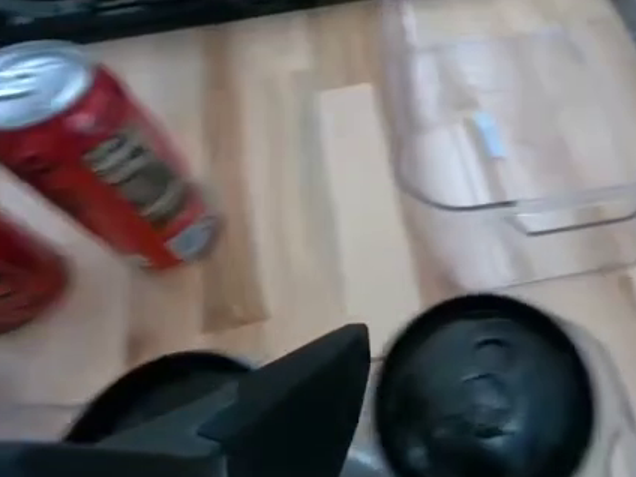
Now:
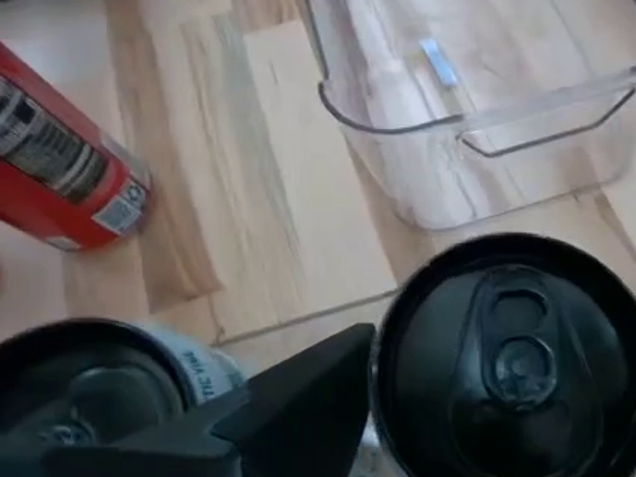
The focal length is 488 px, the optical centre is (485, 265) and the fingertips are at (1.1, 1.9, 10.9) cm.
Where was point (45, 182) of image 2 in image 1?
[138, 208]
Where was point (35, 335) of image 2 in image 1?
[155, 362]
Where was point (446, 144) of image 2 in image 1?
[495, 222]
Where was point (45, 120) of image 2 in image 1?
[150, 158]
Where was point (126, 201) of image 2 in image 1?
[198, 231]
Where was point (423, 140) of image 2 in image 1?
[476, 217]
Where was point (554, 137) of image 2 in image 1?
[590, 224]
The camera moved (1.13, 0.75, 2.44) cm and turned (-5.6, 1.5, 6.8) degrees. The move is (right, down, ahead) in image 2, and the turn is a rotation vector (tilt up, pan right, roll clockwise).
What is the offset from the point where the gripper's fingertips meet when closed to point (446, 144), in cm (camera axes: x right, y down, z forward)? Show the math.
Match in image 1: (495, 222)
Lens distortion: small
With the camera's turn undone = (495, 222) rotated by (5.6, -1.5, -6.8) degrees = (474, 173)
Parallax in y = 173 - 144 = 29 px
Pixels from centre = 173 - 265 = -92 px
Depth = (focal length × move down - pixels from centre × move ahead) / parallax = (488 × 0.75 - (-92) × 2.44) / 29 = (366 - (-224.48)) / 29 = 590.48 / 29 = 20.4 cm
Right of the camera = (x - centre x) × depth / focal length = (446 - 485) × 20.4 / 488 = -1.6 cm
Down from the camera = (y - centre y) × depth / focal length = (144 - 265) × 20.4 / 488 = -5.1 cm
From the fingertips = (right, down, depth) - fingertips = (-1.6, -5.1, 20.4) - (1.1, 1.9, 10.9) = (-2.7, -7.0, 9.5) cm
If I closed now, would that point be between the fingertips? no
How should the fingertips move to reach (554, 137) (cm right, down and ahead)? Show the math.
Match in image 1: (590, 224)
Lens distortion: small
With the camera's turn undone = (590, 224) rotated by (5.6, -1.5, -6.8) degrees = (570, 164)
Parallax in y = 164 - 137 = 27 px
Pixels from centre = 164 - 265 = -101 px
Depth = (focal length × move down - pixels from centre × move ahead) / parallax = (488 × 0.75 - (-101) × 2.44) / 27 = (366 - (-246.44)) / 27 = 612.44 / 27 = 22.7 cm
Right of the camera = (x - centre x) × depth / focal length = (554 - 485) × 22.7 / 488 = 3.2 cm
Down from the camera = (y - centre y) × depth / focal length = (137 - 265) × 22.7 / 488 = -6.0 cm
From the fingertips = (right, down, depth) - fingertips = (3.2, -6.0, 22.7) - (1.1, 1.9, 10.9) = (2.1, -7.9, 11.8) cm
If I closed now, would that point be between the fingertips? no
